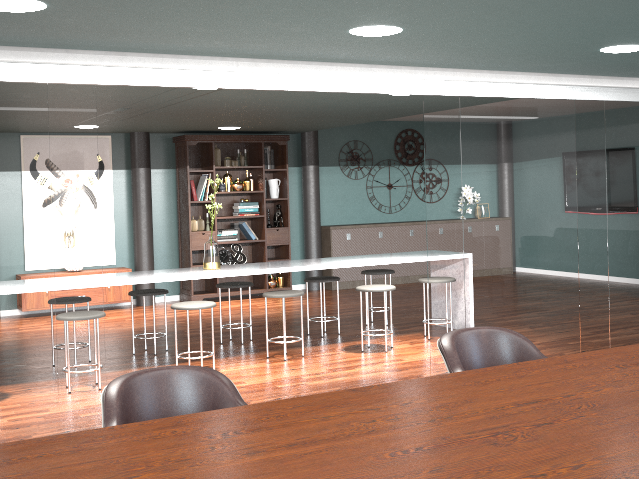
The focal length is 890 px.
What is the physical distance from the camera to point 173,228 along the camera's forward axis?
10872 mm

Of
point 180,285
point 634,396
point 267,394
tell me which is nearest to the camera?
point 634,396

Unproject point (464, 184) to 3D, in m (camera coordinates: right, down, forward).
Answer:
(0.94, -0.36, 5.68)

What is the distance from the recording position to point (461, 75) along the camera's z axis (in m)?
5.52

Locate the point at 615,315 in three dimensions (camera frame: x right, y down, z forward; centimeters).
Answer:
(213, 55, 632)

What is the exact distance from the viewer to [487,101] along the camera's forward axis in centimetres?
574

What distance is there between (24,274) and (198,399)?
203 centimetres

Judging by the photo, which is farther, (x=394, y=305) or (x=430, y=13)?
(x=394, y=305)

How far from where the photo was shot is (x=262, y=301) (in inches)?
415

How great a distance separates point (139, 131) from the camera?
10.3 metres

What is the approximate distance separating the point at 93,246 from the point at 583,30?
8.81 feet

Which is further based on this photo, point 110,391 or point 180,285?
point 180,285

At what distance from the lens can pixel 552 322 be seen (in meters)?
6.05

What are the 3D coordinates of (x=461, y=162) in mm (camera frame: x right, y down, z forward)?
(915, -496, 5663)

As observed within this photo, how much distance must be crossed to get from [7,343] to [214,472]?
285 cm

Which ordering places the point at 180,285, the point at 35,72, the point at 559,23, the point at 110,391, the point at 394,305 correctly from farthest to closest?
1. the point at 180,285
2. the point at 394,305
3. the point at 35,72
4. the point at 559,23
5. the point at 110,391

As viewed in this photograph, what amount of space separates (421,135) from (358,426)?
10.4m

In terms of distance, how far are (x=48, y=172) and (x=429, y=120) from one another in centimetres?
234

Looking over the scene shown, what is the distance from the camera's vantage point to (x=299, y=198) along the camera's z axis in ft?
38.1

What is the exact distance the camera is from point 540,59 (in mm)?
5146

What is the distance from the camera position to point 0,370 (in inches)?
175

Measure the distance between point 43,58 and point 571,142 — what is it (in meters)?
3.54
